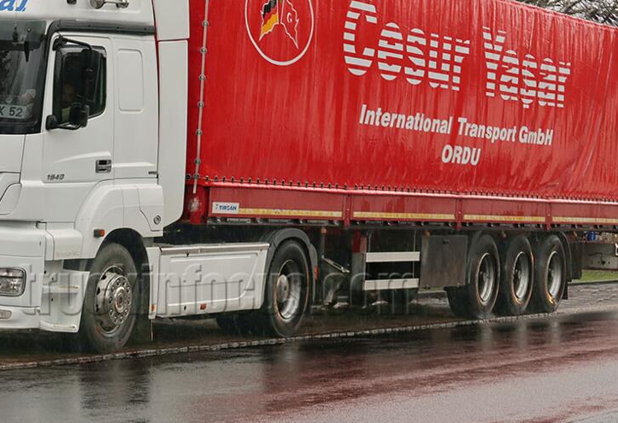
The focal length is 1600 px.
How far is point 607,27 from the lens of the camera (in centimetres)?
2299

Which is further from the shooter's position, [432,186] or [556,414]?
[432,186]

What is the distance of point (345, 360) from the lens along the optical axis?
47.4 feet

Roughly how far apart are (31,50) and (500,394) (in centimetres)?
480

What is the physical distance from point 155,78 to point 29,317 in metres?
2.58

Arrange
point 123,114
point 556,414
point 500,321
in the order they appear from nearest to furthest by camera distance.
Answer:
1. point 556,414
2. point 123,114
3. point 500,321

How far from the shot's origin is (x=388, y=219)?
17895 millimetres

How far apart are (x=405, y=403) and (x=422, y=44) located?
24.9 ft

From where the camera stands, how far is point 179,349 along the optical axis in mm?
15100

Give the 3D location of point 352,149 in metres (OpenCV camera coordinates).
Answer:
(0.46, -0.65, 17.01)

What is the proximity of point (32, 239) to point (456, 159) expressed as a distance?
23.7 feet

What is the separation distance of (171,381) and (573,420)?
11.0 ft

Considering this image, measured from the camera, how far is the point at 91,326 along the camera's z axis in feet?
45.6

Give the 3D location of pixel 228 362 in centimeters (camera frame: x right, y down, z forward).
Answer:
(-70, 132, 1403)

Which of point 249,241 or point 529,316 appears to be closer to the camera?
point 249,241

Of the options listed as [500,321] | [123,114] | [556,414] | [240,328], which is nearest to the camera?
[556,414]

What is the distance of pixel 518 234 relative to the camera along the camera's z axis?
21.2 m

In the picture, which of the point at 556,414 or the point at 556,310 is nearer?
the point at 556,414

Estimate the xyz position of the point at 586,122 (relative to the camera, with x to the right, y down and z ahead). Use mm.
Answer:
(3817, -1227, 22270)

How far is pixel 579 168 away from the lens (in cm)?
2207

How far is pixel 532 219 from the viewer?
825 inches

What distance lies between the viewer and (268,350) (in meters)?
15.2

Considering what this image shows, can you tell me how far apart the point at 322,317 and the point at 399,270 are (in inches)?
55.3
